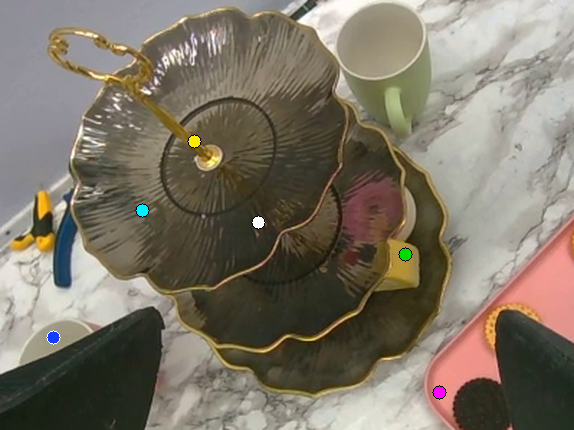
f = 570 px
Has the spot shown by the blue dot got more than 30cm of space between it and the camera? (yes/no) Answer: yes
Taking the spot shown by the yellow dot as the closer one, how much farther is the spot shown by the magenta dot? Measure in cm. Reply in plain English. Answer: It's 13.8cm deeper.
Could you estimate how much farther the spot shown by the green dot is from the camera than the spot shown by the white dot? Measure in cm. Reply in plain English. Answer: 16.8cm behind.
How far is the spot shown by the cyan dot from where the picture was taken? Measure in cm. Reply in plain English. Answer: Estimated at 34.0cm.
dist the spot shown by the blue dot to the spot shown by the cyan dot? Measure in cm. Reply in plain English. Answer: 23.1cm
